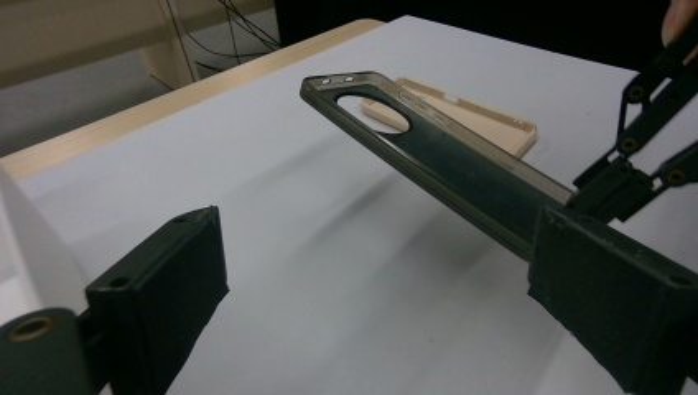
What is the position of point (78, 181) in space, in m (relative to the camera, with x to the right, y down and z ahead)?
(-0.243, -0.014, 0.318)

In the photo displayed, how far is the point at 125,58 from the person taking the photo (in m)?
2.164

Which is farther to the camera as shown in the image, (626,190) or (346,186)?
(346,186)

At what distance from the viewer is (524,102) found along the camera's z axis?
0.395 metres

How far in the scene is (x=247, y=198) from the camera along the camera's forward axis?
11.81 inches

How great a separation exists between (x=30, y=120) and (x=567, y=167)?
2232 mm

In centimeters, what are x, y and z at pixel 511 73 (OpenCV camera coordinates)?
(20.3, -15.6, 44.4)

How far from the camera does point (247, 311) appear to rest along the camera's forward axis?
0.225 metres

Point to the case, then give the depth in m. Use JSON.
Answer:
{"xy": [445, 155], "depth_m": 0.214}

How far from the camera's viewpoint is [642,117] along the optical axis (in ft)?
0.511

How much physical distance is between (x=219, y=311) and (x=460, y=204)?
0.161 m

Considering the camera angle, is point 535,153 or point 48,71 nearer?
point 535,153

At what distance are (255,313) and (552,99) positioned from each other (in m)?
0.382

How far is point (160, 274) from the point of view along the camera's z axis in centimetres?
6.7

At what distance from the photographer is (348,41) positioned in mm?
531

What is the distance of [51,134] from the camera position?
63.47 inches

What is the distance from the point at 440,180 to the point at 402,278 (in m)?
0.086

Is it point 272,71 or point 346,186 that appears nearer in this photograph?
point 346,186
